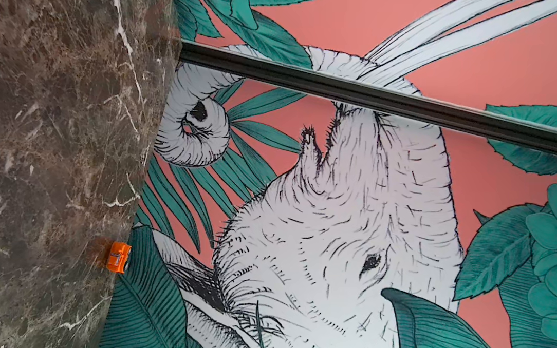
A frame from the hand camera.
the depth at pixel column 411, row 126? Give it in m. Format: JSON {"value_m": 0.822}
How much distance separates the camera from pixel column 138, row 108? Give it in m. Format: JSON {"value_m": 0.497}
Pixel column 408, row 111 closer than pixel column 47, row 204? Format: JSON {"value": false}
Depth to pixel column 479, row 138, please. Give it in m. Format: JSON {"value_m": 0.840}
